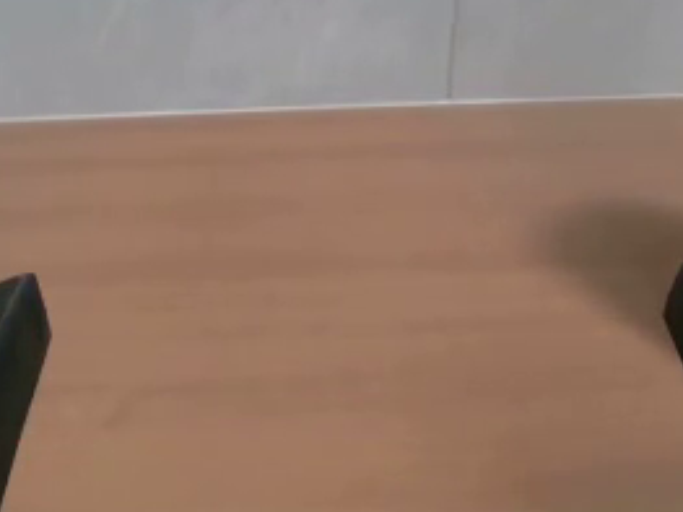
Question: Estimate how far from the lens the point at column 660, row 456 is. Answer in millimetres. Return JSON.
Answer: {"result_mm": 454}

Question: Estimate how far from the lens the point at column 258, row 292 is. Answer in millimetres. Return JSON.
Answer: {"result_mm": 598}

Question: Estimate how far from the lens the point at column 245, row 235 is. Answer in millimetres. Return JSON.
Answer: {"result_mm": 673}

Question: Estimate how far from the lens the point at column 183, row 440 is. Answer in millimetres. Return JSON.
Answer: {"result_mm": 463}

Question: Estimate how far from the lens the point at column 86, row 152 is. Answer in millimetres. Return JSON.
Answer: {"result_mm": 823}

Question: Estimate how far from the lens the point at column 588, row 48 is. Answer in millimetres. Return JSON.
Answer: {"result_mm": 929}

